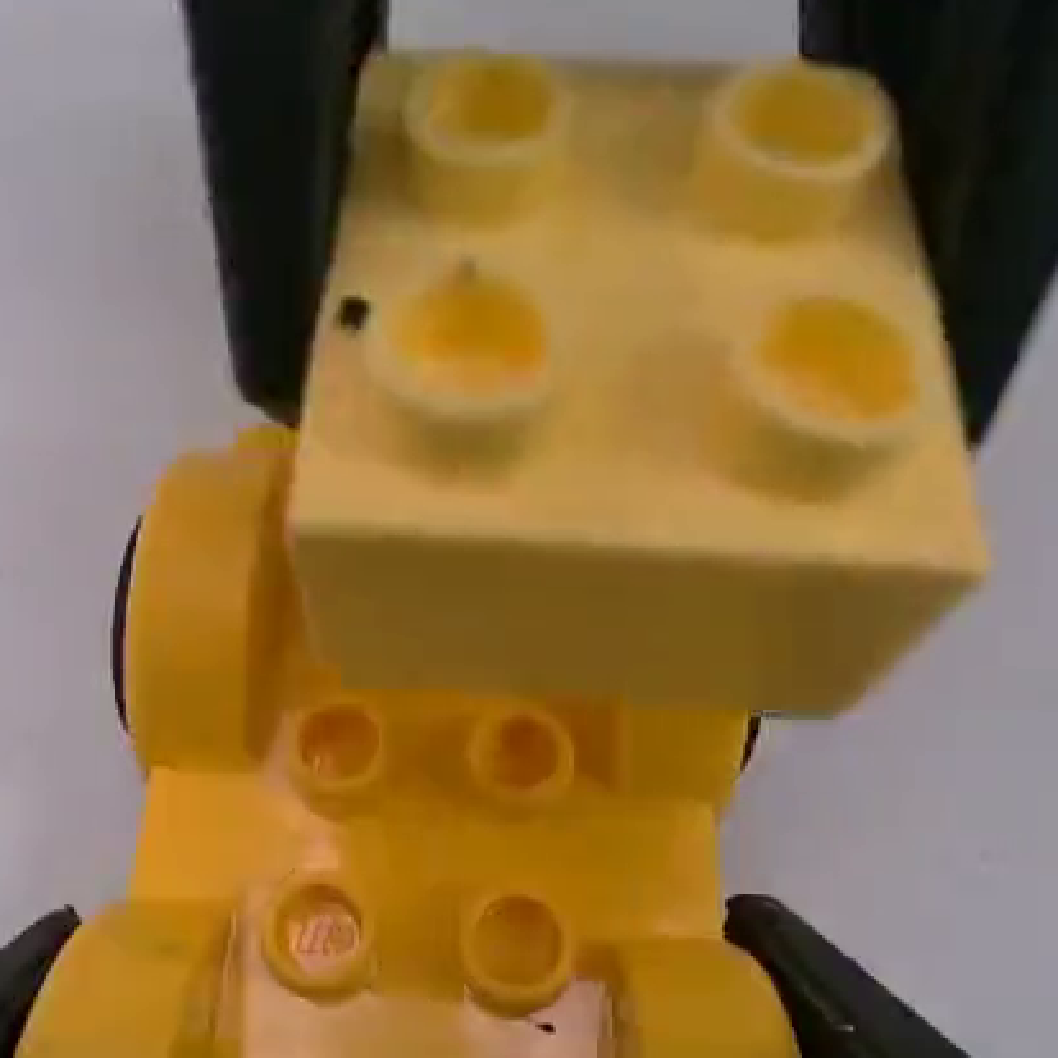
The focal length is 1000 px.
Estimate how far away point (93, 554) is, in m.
0.133
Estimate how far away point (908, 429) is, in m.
0.047
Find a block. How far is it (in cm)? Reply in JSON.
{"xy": [639, 590], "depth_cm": 5.2}
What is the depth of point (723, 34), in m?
0.186
